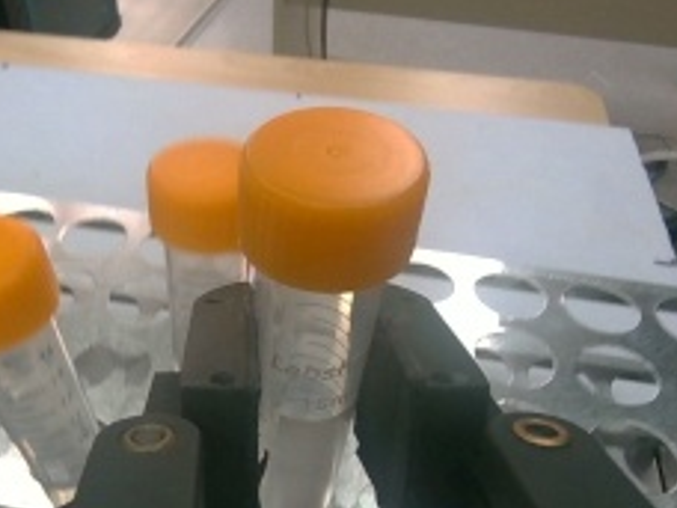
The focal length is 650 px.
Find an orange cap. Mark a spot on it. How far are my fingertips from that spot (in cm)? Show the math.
Where the fingertips would meet: pixel (311, 382), depth ≈ 11.2 cm
Orange cap: pixel (334, 173), depth ≈ 5.9 cm
Ahead = object depth − fingertip depth = 5.9 − 11.2 = -5.3 cm
Right of the fingertips ≈ -0.2 cm
Down from the fingertips ≈ -2.2 cm
Distance = √(ahead² + right² + down²) = √((-5.3)² + (-0.2)² + (-2.2)²) = 5.7 cm
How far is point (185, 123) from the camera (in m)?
0.382
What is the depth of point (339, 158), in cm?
6.1
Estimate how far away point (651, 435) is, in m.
0.141
